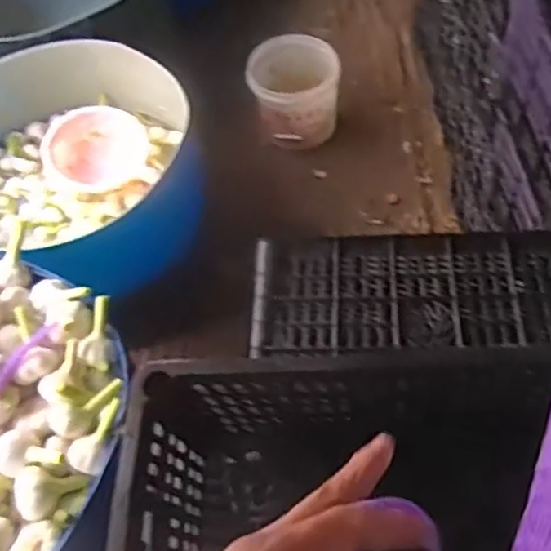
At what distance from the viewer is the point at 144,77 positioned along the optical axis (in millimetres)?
1673

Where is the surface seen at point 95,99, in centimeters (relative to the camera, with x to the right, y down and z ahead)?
(-45.6, -44.9, 167.3)

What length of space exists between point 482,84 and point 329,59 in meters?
0.597

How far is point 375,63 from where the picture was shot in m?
2.084

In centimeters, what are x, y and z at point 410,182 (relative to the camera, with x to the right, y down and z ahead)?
(38.1, -26.3, 180.3)

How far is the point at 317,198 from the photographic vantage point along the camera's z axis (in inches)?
69.95

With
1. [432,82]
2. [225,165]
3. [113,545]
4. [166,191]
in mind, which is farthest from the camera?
[432,82]

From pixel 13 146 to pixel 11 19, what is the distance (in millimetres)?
538

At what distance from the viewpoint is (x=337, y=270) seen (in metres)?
0.833

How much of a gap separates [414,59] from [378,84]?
155mm

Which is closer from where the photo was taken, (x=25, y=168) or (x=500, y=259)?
(x=500, y=259)

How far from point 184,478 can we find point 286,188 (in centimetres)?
120.7

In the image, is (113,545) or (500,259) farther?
(500,259)

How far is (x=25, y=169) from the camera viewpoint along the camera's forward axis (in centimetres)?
158.0

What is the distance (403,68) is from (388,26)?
0.204 metres

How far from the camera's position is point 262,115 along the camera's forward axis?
1796 millimetres

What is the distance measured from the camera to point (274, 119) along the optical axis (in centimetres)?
180.4

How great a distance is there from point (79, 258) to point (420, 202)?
956 mm

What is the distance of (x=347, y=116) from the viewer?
1980 mm

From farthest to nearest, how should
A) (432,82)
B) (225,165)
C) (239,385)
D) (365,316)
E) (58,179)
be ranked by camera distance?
(432,82)
(225,165)
(58,179)
(365,316)
(239,385)

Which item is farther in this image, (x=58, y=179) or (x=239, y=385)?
(x=58, y=179)

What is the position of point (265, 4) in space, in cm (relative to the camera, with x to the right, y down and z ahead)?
(-3.4, -95.8, 225.8)

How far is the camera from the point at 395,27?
2.148 m
